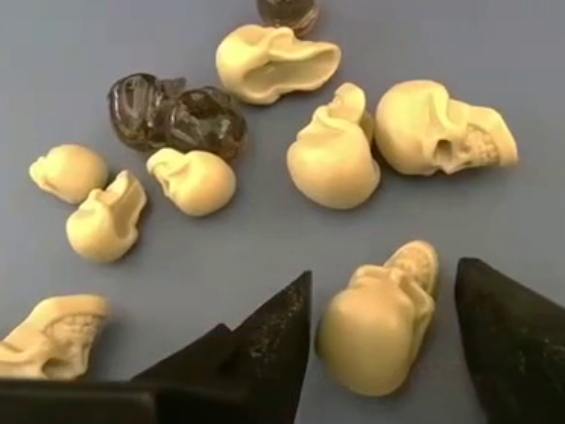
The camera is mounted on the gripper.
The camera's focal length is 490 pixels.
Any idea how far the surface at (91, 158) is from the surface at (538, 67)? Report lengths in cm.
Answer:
12.5 cm
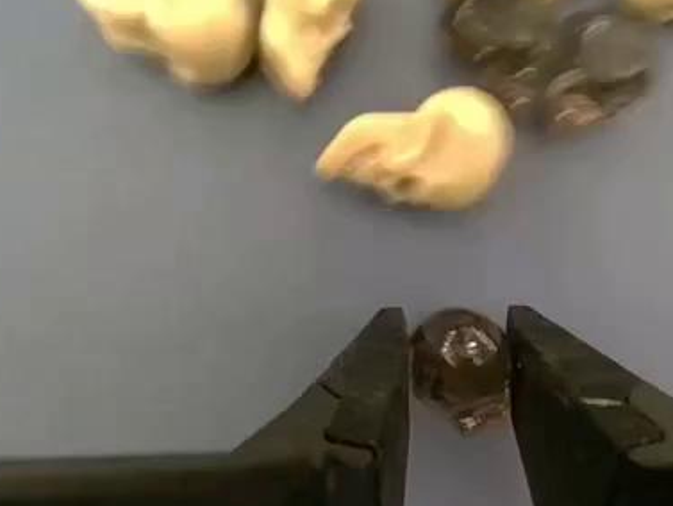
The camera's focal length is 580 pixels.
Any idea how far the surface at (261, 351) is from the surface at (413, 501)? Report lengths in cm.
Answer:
4.1 cm
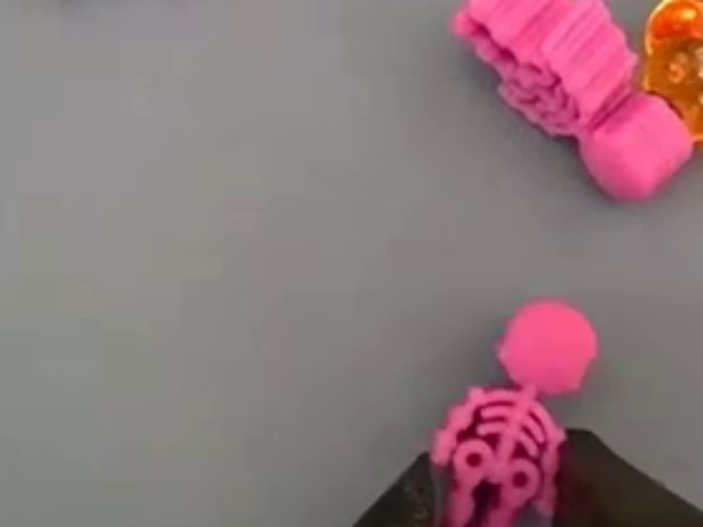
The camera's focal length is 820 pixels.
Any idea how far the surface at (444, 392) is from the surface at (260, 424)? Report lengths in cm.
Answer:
2.6 cm
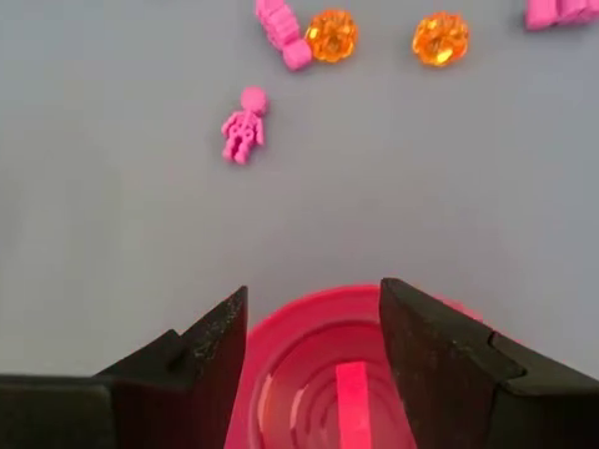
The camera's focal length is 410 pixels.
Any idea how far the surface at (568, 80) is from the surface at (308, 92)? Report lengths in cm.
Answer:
11.7 cm
